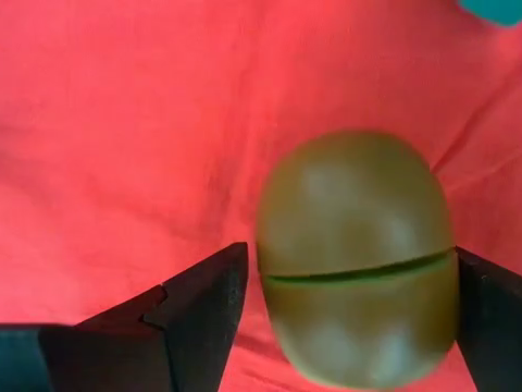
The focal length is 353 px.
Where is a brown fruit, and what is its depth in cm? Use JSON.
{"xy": [356, 256], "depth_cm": 8.3}
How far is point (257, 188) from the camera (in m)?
0.114
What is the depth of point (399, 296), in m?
0.082
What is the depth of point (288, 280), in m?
0.089
